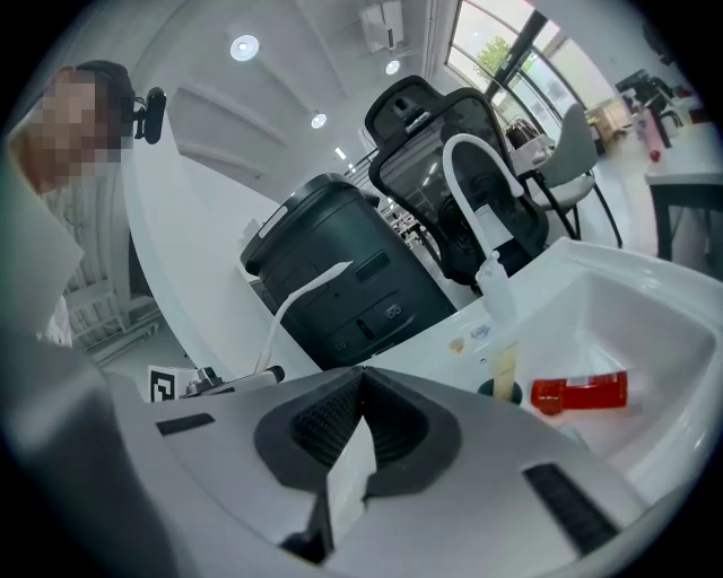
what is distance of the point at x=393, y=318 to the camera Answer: The camera is 546mm from the point at x=393, y=318.
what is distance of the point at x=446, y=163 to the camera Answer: The camera is 229mm from the point at x=446, y=163.
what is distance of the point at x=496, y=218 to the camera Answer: The camera is 477mm from the point at x=496, y=218.
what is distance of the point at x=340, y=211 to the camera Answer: The camera is 504mm from the point at x=340, y=211.
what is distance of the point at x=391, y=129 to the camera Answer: The camera is 460mm from the point at x=391, y=129.
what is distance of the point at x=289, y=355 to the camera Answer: The camera is 510mm from the point at x=289, y=355.
